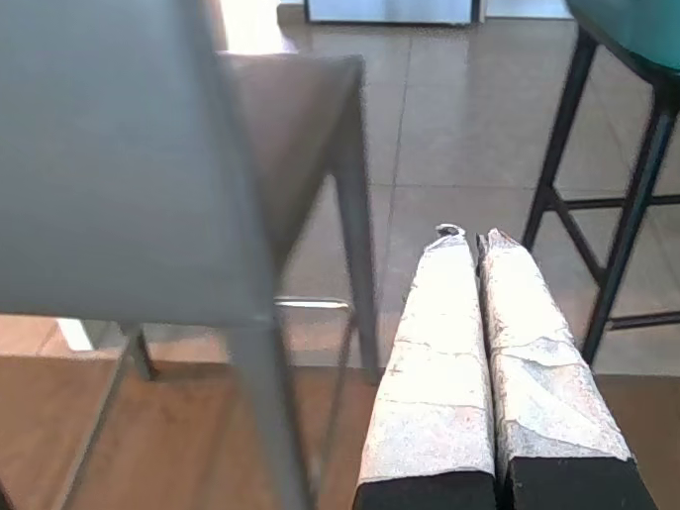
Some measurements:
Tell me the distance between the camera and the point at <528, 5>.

247.0 centimetres.

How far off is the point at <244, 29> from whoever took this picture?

254.1 centimetres.

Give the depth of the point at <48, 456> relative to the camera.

105.2 centimetres.

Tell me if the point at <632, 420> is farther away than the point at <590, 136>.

No.

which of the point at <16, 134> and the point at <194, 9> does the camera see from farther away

The point at <16, 134>.

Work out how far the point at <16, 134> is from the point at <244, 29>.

229.1 centimetres.

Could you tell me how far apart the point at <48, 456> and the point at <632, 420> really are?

94.5 centimetres.

